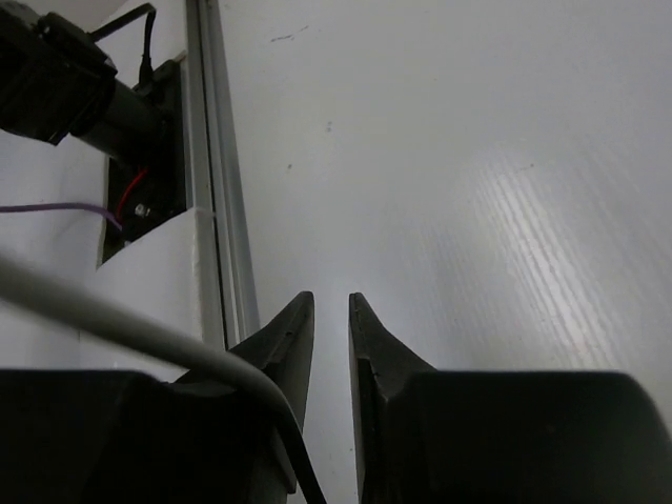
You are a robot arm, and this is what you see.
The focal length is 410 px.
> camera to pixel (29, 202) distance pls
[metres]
roughly 0.514 metres
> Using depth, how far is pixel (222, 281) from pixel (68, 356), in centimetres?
roughly 17.2 centimetres
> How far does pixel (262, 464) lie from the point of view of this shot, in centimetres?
roughly 6.6 centimetres
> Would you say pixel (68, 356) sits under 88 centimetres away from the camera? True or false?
true
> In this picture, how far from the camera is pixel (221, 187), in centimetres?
roughly 34.1 centimetres
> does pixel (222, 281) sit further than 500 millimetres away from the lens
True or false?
false
